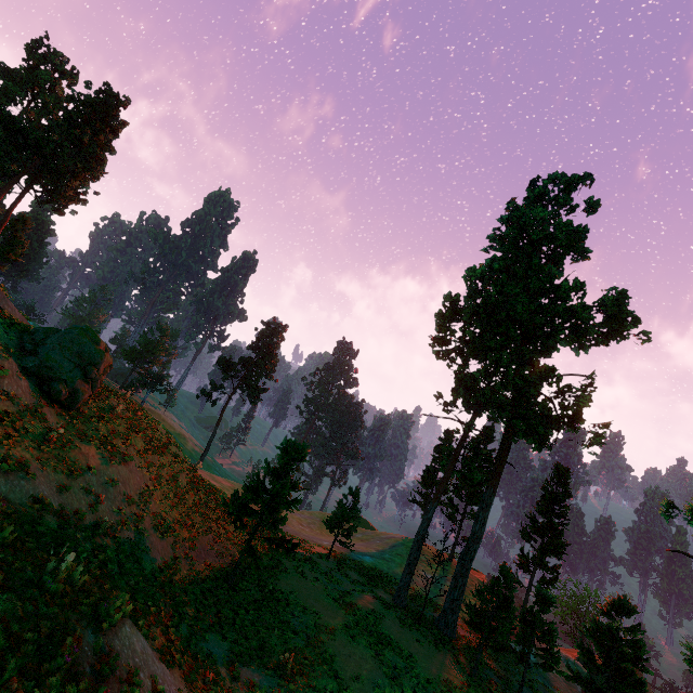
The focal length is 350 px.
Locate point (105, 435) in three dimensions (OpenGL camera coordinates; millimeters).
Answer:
(-12657, -4693, -18203)

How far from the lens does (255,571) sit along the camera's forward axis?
59.0 ft

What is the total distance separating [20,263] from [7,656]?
88.9 meters

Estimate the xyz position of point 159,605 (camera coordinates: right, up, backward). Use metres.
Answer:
(-6.86, -9.52, -12.72)

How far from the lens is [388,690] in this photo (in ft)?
54.5

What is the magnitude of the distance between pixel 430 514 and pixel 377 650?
35.4 ft

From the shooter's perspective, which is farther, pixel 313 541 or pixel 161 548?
pixel 313 541

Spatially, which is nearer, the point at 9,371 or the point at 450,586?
the point at 9,371

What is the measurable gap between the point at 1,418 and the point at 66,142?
114 ft

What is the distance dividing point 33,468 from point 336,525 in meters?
23.2

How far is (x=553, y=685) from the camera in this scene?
2617 centimetres

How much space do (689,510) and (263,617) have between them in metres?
20.3

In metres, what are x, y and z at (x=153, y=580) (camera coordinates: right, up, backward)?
(-8.07, -9.79, -14.47)

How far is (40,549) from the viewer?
9.74 meters

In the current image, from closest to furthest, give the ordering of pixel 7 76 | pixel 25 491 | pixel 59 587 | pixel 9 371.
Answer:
pixel 59 587 → pixel 25 491 → pixel 9 371 → pixel 7 76

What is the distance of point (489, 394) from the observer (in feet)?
87.6

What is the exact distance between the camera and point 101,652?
7277 mm

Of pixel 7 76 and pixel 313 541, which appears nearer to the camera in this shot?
pixel 313 541

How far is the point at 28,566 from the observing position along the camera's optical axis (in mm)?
7594

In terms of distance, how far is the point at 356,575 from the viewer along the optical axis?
2822 centimetres

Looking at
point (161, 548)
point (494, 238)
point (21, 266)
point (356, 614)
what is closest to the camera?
point (161, 548)

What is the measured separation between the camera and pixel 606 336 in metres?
28.0

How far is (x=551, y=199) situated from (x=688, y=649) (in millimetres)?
38110
